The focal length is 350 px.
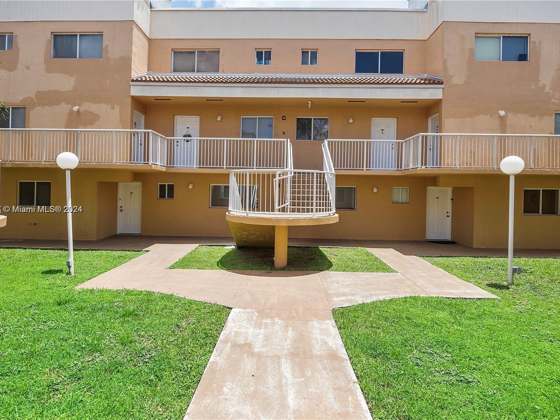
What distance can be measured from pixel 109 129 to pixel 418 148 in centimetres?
1044

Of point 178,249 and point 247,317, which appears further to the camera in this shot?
point 178,249

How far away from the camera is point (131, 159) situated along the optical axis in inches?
498

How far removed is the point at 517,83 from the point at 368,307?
12.0 metres

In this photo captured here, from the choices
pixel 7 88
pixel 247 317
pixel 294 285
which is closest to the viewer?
pixel 247 317

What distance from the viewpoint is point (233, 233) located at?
10.3 metres

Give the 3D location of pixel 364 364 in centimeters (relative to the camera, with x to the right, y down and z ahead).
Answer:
(95, 175, 394)

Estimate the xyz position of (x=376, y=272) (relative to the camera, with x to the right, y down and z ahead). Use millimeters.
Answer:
(2304, 1503, 8315)

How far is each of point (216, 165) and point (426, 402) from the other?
11328mm

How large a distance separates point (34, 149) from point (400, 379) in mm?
14033

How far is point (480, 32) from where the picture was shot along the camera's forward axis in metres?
13.0

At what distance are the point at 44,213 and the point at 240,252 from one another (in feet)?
27.0

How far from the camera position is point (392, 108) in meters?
13.9

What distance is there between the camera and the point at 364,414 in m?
3.12

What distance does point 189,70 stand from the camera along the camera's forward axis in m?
14.9

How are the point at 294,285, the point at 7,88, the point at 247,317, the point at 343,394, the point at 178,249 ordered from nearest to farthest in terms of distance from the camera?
the point at 343,394, the point at 247,317, the point at 294,285, the point at 178,249, the point at 7,88

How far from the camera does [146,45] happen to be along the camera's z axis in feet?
47.6

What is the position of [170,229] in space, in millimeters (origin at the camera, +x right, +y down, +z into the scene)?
(-4473, 797, 13991)

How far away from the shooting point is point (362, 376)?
12.2ft

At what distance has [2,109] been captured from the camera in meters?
13.1

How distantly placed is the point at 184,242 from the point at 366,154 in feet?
25.4

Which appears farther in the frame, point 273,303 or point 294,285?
point 294,285

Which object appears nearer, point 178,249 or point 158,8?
point 178,249
